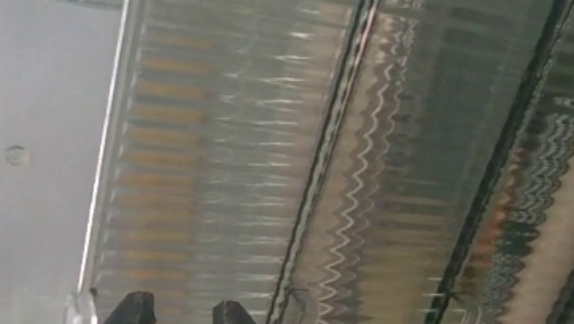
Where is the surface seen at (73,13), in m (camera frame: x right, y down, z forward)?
(-0.089, -0.062, 0.283)

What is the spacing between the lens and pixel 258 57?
14.4 cm

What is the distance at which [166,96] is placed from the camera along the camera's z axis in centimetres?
13.8

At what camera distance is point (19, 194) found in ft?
0.980

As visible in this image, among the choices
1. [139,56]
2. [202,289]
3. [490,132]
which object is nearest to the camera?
[139,56]

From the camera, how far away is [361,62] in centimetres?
15.4

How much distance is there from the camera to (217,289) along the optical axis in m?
0.159

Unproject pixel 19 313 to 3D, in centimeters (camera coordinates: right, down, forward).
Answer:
(-12.6, 7.2, 30.8)

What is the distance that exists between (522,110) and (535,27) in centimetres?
2.0

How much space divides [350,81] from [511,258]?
0.080 m

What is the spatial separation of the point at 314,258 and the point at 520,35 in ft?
0.230

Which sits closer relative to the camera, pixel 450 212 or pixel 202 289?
pixel 202 289

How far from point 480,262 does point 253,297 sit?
68mm

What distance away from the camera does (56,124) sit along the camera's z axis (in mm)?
296

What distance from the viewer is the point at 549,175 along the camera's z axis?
19.4cm

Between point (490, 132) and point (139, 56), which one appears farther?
point (490, 132)

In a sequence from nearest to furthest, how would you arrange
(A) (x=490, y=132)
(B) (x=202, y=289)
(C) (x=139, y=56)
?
1. (C) (x=139, y=56)
2. (B) (x=202, y=289)
3. (A) (x=490, y=132)

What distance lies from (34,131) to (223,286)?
0.171 m

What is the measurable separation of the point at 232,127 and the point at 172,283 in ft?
0.125

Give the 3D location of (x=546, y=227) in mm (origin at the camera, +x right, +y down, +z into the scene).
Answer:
(71, 19, 201)

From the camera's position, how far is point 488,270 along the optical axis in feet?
0.645

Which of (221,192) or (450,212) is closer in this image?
(221,192)

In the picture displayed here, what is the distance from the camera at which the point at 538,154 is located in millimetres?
189
